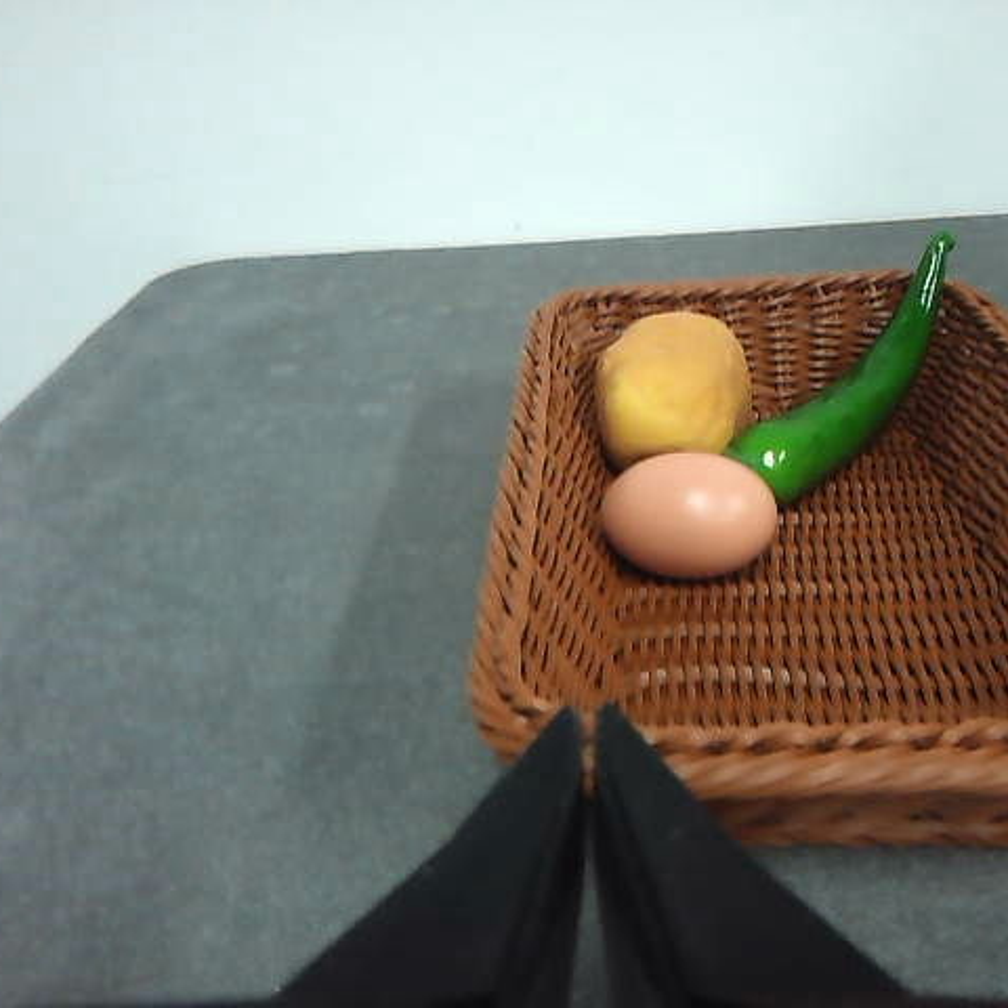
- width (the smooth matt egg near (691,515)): 2 inches.
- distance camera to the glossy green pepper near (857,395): 15 inches.
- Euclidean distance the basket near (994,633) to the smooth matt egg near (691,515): 4 inches.
